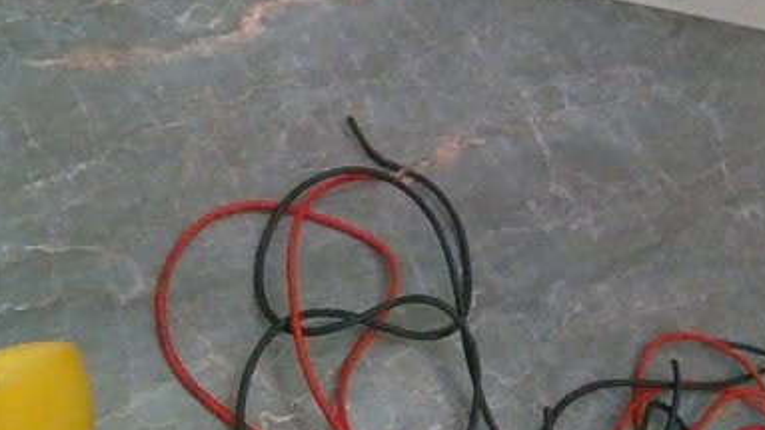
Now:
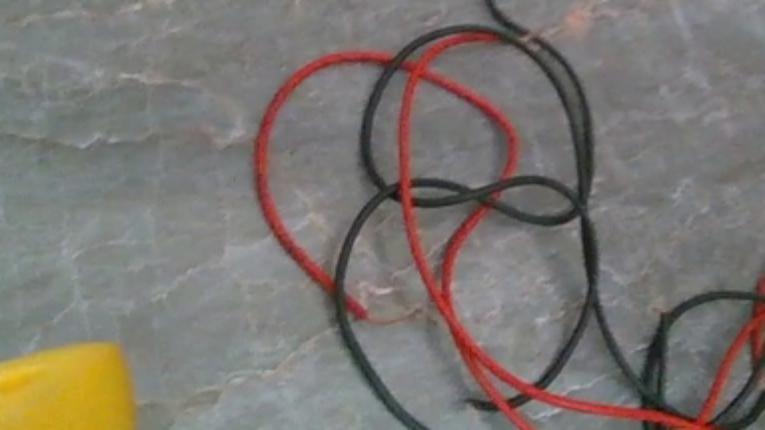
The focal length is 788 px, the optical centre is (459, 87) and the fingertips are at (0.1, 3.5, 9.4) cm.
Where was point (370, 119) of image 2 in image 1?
[261, 261]
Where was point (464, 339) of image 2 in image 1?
out of view
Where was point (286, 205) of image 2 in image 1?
[187, 349]
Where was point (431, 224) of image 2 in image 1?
[324, 351]
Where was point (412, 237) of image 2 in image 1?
[305, 364]
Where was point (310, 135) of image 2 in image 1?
[206, 282]
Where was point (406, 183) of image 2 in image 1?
[296, 314]
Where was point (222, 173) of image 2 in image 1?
[125, 326]
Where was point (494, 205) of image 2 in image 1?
[381, 326]
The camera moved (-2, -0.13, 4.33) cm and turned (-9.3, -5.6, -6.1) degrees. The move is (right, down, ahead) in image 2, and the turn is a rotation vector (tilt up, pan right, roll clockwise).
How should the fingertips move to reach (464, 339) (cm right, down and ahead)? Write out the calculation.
Match in image 1: out of view, so can't triangulate
Depth ≈ 25.1 cm
Right of the camera = (x - centre x) * depth / focal length = (464 - 459) * 25.1 / 788 = 0.2 cm
Down from the camera = (y - centre y) * depth / focal length = (339 - 87) * 25.1 / 788 = 8.0 cm
Offset = (right, down, depth) - fingertips = (0.2, 8.0, 25.1) - (0.1, 3.5, 9.4) = (0.1, 4.5, 15.7) cm
Would the fingertips close on that exact spot? no
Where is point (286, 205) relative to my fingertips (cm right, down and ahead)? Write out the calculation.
Match in image 1: (187, 349)
Lens distortion: small, but the point shifts too little to triangulate reliably
Depth ≈ 25.5 cm
Right of the camera = (x - centre x) * depth / focal length = (286 - 459) * 25.5 / 788 = -5.6 cm
Down from the camera = (y - centre y) * depth / focal length = (205 - 87) * 25.5 / 788 = 3.8 cm
Offset = (right, down, depth) - fingertips = (-5.6, 3.8, 25.5) - (0.1, 3.5, 9.4) = (-5.7, 0.3, 16.1) cm
Would the fingertips close on that exact spot? no
